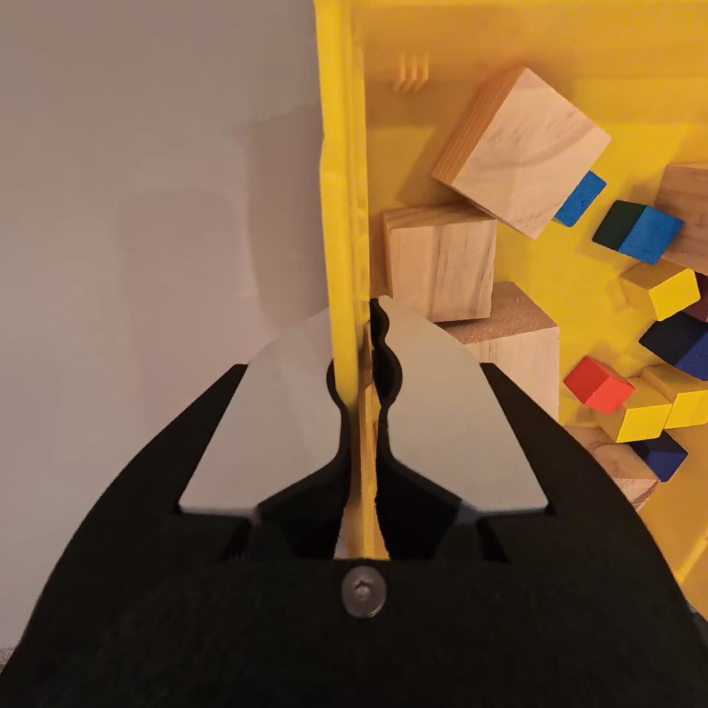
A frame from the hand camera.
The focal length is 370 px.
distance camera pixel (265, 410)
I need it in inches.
It's 3.3 in away.
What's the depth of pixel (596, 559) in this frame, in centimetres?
Estimated at 5.7 cm.
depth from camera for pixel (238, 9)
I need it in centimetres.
The depth is 12.6 cm.
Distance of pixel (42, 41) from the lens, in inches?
I'd estimate 5.2 in.
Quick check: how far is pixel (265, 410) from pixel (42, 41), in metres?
About 0.162 m.
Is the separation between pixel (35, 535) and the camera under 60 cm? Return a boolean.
True
